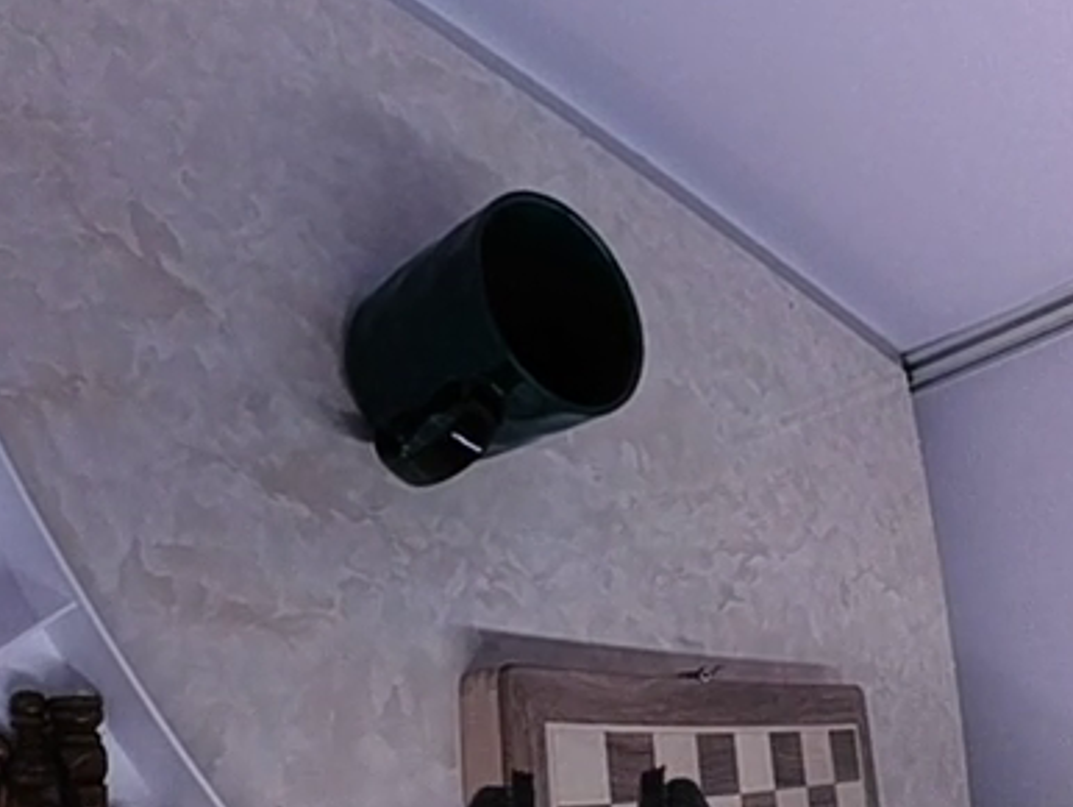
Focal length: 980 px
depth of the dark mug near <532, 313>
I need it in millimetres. 407 millimetres.
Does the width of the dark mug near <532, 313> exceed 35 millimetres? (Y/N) Y.
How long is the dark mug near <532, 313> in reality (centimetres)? 11.6 centimetres.
